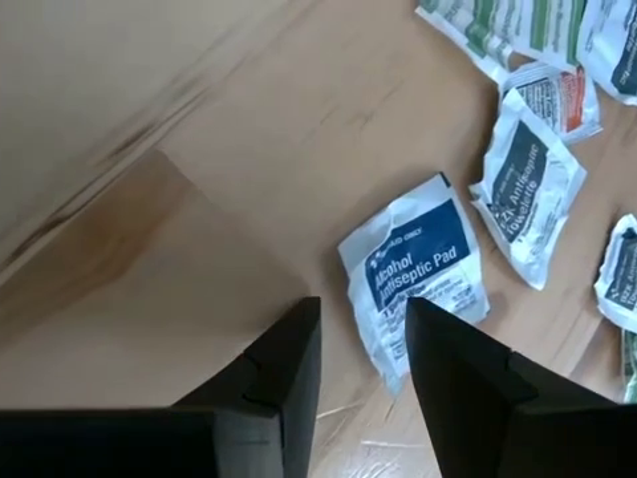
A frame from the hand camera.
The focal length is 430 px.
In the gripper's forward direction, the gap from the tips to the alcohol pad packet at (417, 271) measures 1.5cm.
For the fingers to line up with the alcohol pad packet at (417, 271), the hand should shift 1.5cm right.
